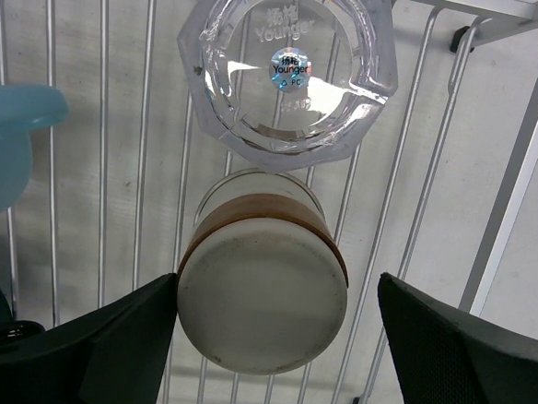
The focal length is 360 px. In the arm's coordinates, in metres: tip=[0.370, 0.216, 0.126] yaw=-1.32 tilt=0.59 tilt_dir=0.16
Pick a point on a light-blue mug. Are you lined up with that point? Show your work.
Light-blue mug: pixel (12, 110)
Where the gripper would land: (275, 270)
Offset right in the image ≈ -0.102 m
Offset up in the image ≈ 0.063 m
Image right, in the arm's axes = (cos(yaw), sin(yaw)) = (cos(-1.32), sin(-1.32)) = (0.248, -0.969)
Image up, in the arm's axes = (-sin(yaw), cos(yaw)) = (0.969, 0.248)
Move = offset right × image right + offset up × image up = -0.102 × (0.248, -0.969) + 0.063 × (0.969, 0.248) = (0.036, 0.114) m
Goal = tip + move = (0.370, 0.216) + (0.036, 0.114) = (0.406, 0.330) m
Distance to move = √(0.036² + 0.114²) = 0.120 m
Lined up (within 0.02 m)? 0.120 ≥ 0.02, so no
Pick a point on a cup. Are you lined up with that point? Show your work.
Cup: pixel (263, 290)
Where the gripper would land: (275, 270)
Offset right in the image ≈ -0.005 m
Offset up in the image ≈ 0.000 m
Image right, in the arm's axes = (cos(yaw), sin(yaw)) = (cos(-1.32), sin(-1.32)) = (0.248, -0.969)
Image up, in the arm's axes = (-sin(yaw), cos(yaw)) = (0.969, 0.248)
Move = offset right × image right + offset up × image up = -0.005 × (0.248, -0.969) + 0.000 × (0.969, 0.248) = (-0.001, 0.005) m
Goal = tip + move = (0.370, 0.216) + (-0.001, 0.005) = (0.369, 0.221) m
Distance to move = √((-0.001)² + 0.005²) = 0.005 m
Lined up (within 0.02 m)? 0.005 < 0.02, so yes
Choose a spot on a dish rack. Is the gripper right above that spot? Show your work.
Dish rack: pixel (502, 18)
Where the gripper would land: (275, 270)
Offset right in the image ≈ 0.112 m
Offset up in the image ≈ 0.107 m
Image right, in the arm's axes = (cos(yaw), sin(yaw)) = (cos(-1.32), sin(-1.32)) = (0.248, -0.969)
Image up, in the arm's axes = (-sin(yaw), cos(yaw)) = (0.969, 0.248)
Move = offset right × image right + offset up × image up = 0.112 × (0.248, -0.969) + 0.107 × (0.969, 0.248) = (0.131, -0.082) m
Goal = tip + move = (0.370, 0.216) + (0.131, -0.082) = (0.501, 0.134) m
Distance to move = √(0.131² + (-0.082)²) = 0.155 m
Lined up (within 0.02 m)? 0.155 ≥ 0.02, so no
